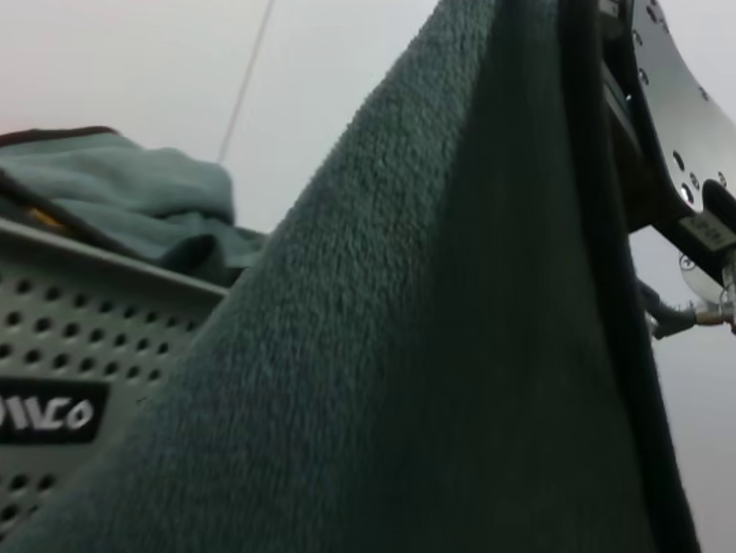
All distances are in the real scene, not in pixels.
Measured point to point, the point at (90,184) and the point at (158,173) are 4.8 centimetres apart.
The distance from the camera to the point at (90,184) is 38.4 centimetres.
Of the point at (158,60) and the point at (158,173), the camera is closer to the point at (158,173).
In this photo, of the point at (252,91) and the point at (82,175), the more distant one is the point at (252,91).
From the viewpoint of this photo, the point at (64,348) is 26.8 centimetres away.
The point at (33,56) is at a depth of 52.7 centimetres.
